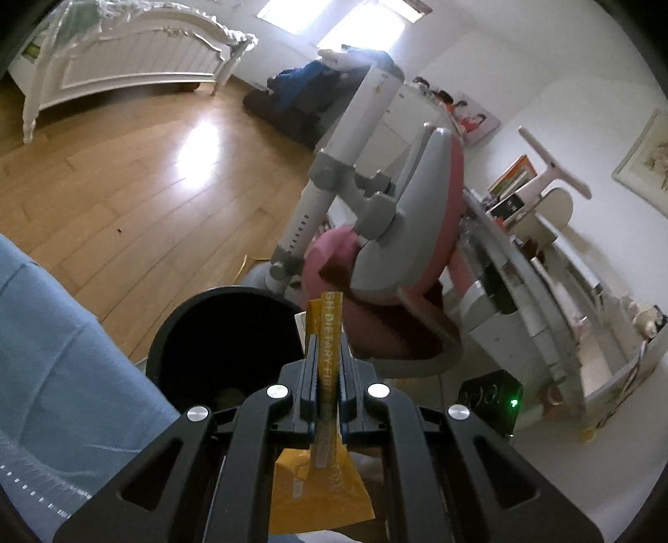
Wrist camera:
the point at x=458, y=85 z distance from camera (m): 1.82
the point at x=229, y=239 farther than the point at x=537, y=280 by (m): 0.78
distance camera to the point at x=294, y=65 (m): 2.21
